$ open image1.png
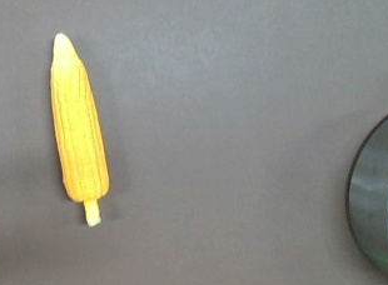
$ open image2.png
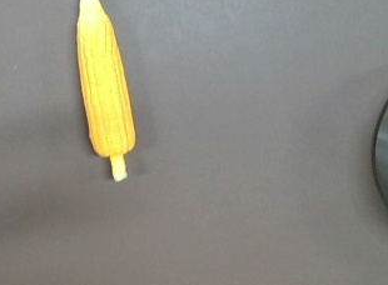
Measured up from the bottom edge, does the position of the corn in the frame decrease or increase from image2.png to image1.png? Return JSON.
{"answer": "decrease"}
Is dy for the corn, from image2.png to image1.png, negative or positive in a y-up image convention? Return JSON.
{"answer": "negative"}
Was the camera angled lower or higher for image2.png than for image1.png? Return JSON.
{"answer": "lower"}
